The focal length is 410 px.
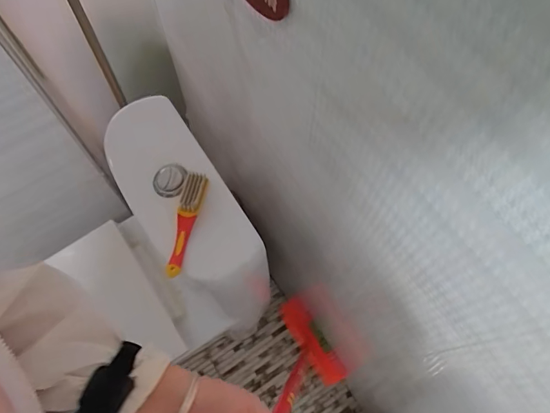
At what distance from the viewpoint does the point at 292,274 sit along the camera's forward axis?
4.108 ft

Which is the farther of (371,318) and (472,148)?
(371,318)

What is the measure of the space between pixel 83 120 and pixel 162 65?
0.841 feet

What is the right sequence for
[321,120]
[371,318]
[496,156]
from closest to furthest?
[496,156] → [321,120] → [371,318]

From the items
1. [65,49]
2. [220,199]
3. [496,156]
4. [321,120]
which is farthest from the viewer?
[65,49]

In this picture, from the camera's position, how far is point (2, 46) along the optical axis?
602mm

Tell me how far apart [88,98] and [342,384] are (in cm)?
104.9

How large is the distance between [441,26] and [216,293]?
2.532 ft

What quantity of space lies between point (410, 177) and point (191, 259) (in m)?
0.35

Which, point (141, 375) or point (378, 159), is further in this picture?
point (378, 159)

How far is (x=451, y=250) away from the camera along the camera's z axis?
1.231ft

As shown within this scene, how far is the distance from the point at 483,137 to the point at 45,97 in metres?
0.72

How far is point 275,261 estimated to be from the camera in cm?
132.5

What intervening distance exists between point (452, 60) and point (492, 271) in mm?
179

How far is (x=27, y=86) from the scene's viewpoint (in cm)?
67.4

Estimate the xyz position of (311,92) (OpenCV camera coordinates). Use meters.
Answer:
(0.039, -0.124, 0.449)

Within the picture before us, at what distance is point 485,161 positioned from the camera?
278mm

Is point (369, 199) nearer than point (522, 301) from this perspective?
No

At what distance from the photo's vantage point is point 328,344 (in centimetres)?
108.7

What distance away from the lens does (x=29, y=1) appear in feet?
2.48

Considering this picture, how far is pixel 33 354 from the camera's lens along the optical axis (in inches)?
12.86

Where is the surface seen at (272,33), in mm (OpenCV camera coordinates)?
(-3, -180, 429)

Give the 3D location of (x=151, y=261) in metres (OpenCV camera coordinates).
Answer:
(-0.276, 0.122, 0.921)
